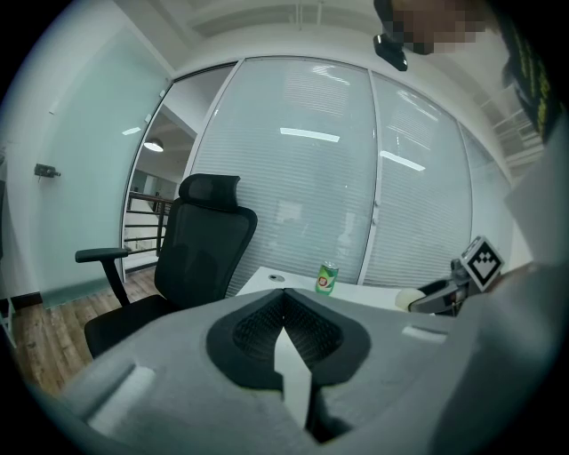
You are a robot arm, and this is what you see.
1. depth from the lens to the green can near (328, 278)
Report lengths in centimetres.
about 43.2cm
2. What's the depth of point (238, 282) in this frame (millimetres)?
about 695mm
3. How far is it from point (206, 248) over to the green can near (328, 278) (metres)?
about 0.514m
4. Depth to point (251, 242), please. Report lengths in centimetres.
about 69.1cm
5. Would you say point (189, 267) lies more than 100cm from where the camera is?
no
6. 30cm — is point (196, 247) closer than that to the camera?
no
